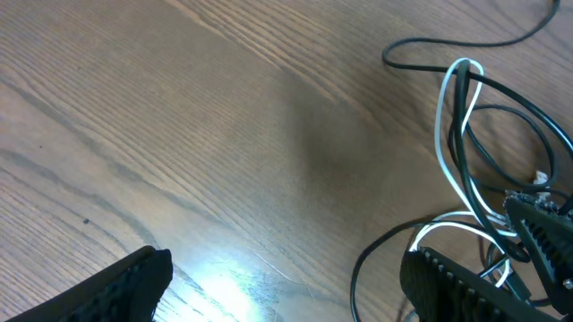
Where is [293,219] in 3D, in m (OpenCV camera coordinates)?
(0.005, 0.062, 0.309)

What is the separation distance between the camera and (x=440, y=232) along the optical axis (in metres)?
0.308

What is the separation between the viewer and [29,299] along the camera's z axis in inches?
11.49

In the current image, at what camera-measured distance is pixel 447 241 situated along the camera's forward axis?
306mm

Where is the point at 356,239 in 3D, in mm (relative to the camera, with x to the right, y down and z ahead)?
(72, 82, 306)

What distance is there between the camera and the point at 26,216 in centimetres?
30.8

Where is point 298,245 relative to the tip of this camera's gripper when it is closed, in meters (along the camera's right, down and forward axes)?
(0.011, 0.054, 0.209)

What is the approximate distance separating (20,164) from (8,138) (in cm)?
3.5

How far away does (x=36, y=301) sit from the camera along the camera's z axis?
0.292m

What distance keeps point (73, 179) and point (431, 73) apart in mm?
427

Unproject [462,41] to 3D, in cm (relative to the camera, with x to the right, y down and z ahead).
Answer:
(21.5, -14.8, 35.6)

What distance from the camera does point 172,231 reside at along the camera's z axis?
0.306 meters

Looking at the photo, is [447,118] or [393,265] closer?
[393,265]

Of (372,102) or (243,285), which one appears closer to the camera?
(243,285)

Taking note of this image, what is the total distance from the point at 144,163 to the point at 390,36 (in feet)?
1.074

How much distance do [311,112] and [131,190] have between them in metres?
0.217

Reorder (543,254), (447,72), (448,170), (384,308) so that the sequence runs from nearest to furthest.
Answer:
(543,254) < (384,308) < (448,170) < (447,72)

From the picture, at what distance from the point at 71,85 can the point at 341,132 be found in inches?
12.66

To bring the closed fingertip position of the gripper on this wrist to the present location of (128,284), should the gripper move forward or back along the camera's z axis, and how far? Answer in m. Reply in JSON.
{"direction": "back", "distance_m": 0.018}

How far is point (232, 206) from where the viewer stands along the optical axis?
12.27 inches

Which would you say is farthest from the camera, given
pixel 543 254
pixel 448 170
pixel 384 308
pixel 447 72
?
pixel 447 72

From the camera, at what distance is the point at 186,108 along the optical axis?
334 millimetres

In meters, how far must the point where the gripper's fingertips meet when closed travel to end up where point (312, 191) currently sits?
0.222

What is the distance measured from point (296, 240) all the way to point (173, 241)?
0.130 m

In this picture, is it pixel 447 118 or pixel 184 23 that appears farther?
pixel 184 23

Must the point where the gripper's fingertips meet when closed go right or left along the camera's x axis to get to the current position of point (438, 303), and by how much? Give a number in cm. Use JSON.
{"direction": "right", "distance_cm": 4.3}

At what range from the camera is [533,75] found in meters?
0.347
